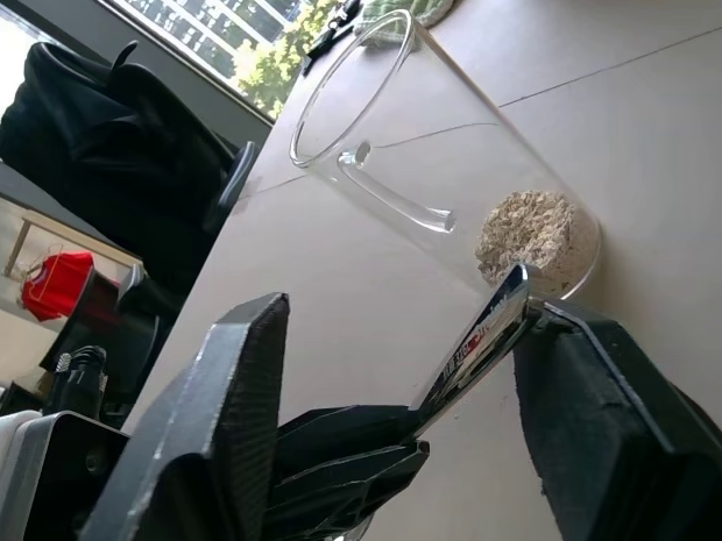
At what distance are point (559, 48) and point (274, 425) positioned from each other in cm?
29.6

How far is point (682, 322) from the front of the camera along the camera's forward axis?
161 millimetres

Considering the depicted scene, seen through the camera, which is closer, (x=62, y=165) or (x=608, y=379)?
(x=608, y=379)

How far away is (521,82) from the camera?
0.301 m

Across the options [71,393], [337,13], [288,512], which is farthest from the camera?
[337,13]

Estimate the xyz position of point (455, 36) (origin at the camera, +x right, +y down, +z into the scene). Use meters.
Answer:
(0.082, -0.204, 0.411)

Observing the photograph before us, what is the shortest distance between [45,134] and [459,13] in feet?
2.549

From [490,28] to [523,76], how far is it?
0.094m

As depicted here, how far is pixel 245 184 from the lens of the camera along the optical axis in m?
0.842

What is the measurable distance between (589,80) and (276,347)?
0.810 ft

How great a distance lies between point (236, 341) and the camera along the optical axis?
0.234 feet

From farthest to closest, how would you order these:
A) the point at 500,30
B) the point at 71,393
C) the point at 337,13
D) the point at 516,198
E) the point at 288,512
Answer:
1. the point at 337,13
2. the point at 500,30
3. the point at 516,198
4. the point at 71,393
5. the point at 288,512

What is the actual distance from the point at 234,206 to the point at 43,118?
15.09 inches

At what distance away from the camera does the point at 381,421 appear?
120mm

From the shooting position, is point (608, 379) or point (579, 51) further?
point (579, 51)

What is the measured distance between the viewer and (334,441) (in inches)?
4.87

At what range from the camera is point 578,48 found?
275 mm

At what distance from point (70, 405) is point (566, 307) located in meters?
0.162

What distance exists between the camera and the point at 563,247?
188 millimetres

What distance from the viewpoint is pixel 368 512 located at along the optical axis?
12.0cm

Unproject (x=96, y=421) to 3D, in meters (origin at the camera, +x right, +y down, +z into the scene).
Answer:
(-0.087, 0.050, 0.150)

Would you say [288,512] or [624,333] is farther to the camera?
[288,512]

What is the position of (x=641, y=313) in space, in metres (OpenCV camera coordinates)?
(0.104, 0.016, 0.175)
